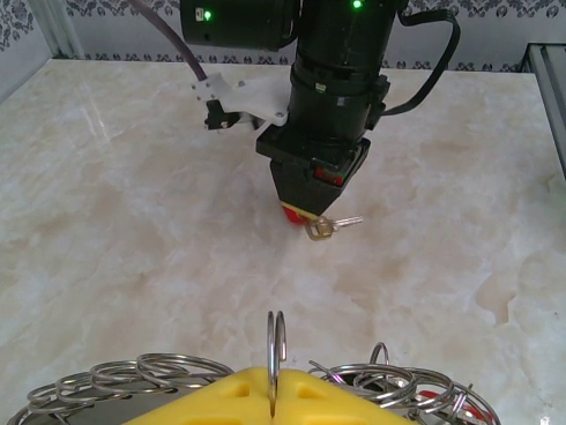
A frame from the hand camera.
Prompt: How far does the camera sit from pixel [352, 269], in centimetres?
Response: 37.8 cm

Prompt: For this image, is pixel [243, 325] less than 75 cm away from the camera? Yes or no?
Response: yes

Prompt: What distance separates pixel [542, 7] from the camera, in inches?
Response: 23.2 in

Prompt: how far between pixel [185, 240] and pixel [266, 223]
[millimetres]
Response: 76 mm

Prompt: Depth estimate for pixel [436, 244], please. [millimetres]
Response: 390 mm

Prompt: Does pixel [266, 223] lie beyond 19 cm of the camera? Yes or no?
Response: yes

